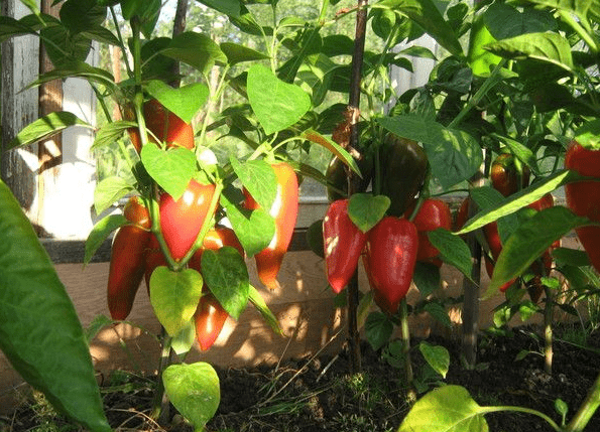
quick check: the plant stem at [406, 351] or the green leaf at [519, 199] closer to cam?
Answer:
green leaf
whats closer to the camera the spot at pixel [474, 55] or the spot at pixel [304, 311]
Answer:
spot at pixel [474, 55]
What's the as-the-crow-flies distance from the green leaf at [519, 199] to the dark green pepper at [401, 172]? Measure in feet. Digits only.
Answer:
1.3
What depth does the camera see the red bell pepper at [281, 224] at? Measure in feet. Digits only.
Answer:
3.7
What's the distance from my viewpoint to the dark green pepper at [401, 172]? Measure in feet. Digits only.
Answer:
4.1
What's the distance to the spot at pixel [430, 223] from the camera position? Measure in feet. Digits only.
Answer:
4.2
